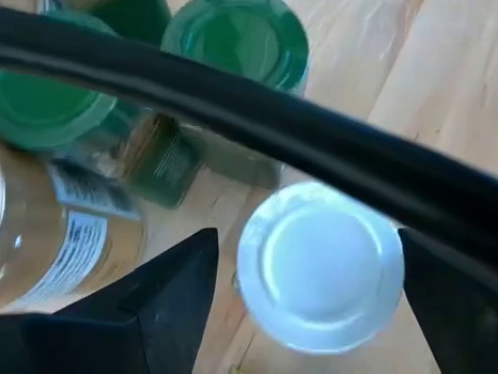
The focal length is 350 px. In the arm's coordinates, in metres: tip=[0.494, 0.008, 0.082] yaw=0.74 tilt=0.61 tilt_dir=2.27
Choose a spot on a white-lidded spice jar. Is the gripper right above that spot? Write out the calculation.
White-lidded spice jar: pixel (321, 264)
Where the gripper would land: (310, 242)
Gap right in the image ≈ 0.000 m
Gap up in the image ≈ -0.008 m
Image right, in the arm's axes = (cos(yaw), sin(yaw)) = (cos(0.74), sin(0.74)) = (0.738, 0.674)
Image up, in the arm's axes = (-sin(yaw), cos(yaw)) = (-0.674, 0.738)
Move = gap right × image right + gap up × image up = 0.000 × (0.738, 0.674) + (-0.008) × (-0.674, 0.738) = (0.005, -0.006) m
Target = tip + move = (0.494, 0.008) + (0.005, -0.006) = (0.499, 0.002) m
Length of the move = √(0.005² + (-0.006)²) = 0.008 m
Lined up (within 0.02 m)? 0.008 < 0.02, so yes
